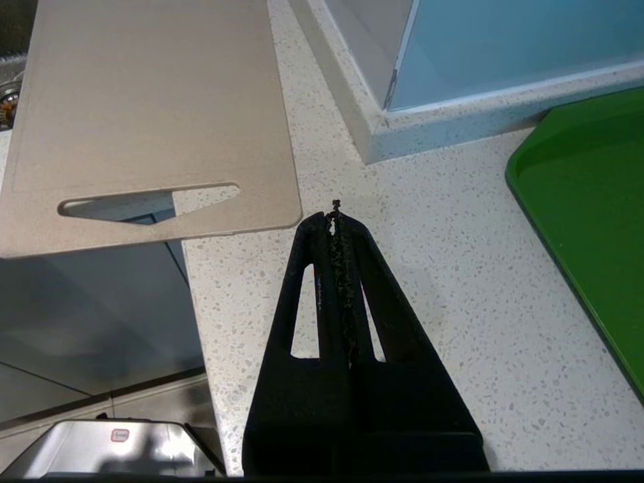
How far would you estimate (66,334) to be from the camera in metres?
0.62

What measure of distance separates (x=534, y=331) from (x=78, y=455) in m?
0.85

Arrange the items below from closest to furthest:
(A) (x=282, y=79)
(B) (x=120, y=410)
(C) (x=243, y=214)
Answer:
(C) (x=243, y=214) → (A) (x=282, y=79) → (B) (x=120, y=410)

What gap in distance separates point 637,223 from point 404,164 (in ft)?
0.66

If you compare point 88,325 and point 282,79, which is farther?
point 88,325

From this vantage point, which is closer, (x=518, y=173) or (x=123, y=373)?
(x=518, y=173)

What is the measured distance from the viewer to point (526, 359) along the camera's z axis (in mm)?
324

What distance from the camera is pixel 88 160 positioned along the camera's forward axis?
372 millimetres

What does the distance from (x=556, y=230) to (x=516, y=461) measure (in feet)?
0.62

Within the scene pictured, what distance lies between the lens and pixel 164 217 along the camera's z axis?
380 millimetres

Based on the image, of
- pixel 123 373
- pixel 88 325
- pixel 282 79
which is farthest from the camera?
pixel 123 373

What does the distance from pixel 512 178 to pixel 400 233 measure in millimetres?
113

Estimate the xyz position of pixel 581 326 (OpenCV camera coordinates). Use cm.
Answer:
(19.5, 6.4, 33.9)

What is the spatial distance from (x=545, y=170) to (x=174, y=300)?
504mm

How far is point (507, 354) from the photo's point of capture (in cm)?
32.4

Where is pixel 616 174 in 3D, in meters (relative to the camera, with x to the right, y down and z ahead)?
(0.267, -0.061, 0.411)

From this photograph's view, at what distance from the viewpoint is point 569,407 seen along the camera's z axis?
31.0cm

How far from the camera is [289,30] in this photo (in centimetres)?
46.8

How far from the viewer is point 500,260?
1.184ft

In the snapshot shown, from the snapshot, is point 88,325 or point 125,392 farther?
point 125,392

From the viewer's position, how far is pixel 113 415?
1.08m

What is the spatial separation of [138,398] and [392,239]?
102.2 centimetres

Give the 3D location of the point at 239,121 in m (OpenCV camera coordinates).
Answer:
(-0.079, -0.114, 0.406)
